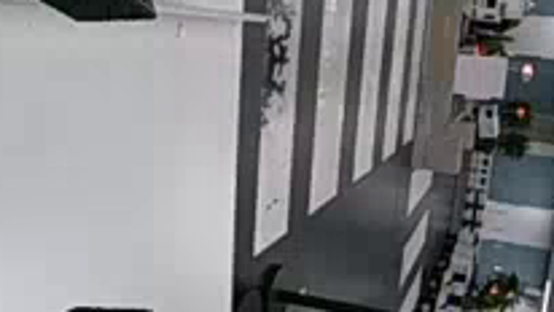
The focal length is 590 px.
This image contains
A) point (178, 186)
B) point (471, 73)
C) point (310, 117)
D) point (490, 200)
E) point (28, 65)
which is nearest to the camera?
point (28, 65)

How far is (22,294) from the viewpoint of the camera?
1.536 ft

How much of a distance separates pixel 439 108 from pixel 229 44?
683.4 cm

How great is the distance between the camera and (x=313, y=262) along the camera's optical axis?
369.5cm

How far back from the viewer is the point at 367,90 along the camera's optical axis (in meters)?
4.31

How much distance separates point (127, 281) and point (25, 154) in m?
0.19

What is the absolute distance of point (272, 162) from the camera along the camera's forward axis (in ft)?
9.36

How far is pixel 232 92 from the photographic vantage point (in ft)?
2.40

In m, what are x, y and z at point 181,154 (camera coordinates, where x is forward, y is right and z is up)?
(0.645, -0.099, 0.001)

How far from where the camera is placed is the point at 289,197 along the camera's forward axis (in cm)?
312.7

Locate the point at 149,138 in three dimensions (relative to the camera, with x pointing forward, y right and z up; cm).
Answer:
(58.8, -12.1, 1.7)

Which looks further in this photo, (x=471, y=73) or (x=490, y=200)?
(x=490, y=200)

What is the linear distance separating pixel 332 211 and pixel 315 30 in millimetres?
1310

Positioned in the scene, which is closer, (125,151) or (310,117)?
(125,151)

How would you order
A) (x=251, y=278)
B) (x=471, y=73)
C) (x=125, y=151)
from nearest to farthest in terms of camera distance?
1. (x=125, y=151)
2. (x=251, y=278)
3. (x=471, y=73)

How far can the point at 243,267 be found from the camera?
271.6cm

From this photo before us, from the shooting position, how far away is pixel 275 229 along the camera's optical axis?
3.00 m

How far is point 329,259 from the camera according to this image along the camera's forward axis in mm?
4044

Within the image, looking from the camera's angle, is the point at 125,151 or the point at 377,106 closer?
the point at 125,151

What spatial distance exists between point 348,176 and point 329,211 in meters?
0.41

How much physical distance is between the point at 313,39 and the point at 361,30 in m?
0.92

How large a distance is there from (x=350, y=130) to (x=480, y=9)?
5571 millimetres

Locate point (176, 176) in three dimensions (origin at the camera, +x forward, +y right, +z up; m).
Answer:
(0.643, -0.104, -0.022)
